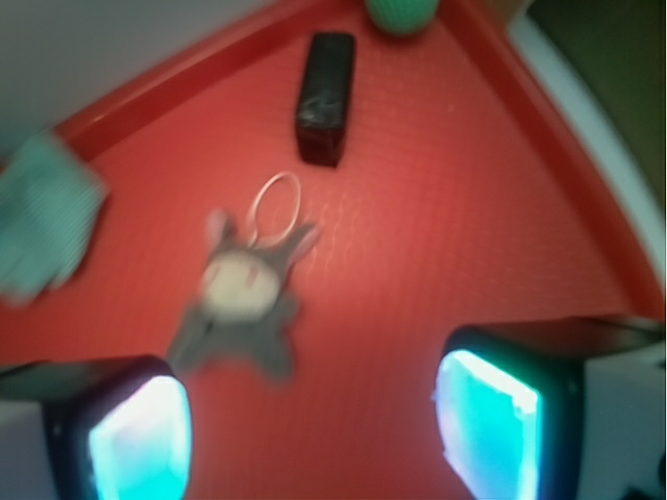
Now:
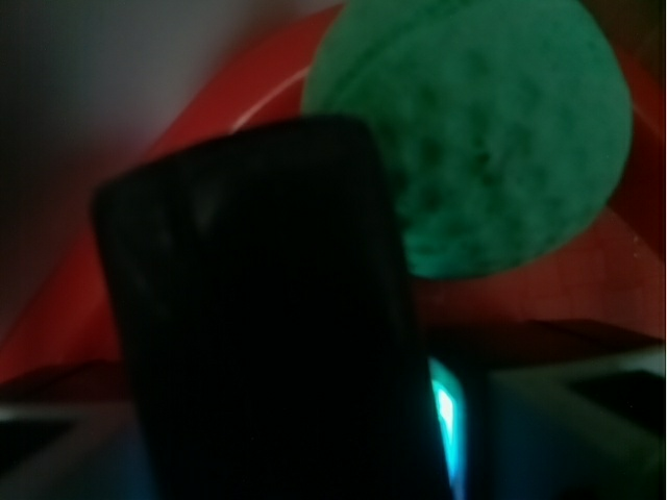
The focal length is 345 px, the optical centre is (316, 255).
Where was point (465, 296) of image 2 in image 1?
[389, 51]
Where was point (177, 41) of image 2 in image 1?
out of view
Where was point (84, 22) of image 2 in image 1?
out of view
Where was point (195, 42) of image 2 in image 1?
out of view
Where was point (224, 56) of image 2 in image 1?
out of view
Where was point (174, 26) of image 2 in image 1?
out of view
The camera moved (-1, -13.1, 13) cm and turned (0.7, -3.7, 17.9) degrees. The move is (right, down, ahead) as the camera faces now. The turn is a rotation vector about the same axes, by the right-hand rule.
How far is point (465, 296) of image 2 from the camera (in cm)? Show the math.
Match in image 1: (389, 51)
Lens distortion: small
With the camera's turn undone = (389, 51) rotated by (-0.7, 3.7, -17.9) degrees = (345, 39)
Disparity in y = 39 - 296 = -257 px
Pixels from centre = 39 - 255 = -216 px
Depth = (focal length · move down - pixels from centre · move ahead) / disparity = (345 · (-13.1) - (-216) · 13) / (-257) = (-4519.5 - (-2808)) / (-257) = -1711.5 / (-257) = 6.7 cm
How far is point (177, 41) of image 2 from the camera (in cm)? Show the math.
Match in image 1: out of view, so can't triangulate
Depth ≈ 5.2 cm
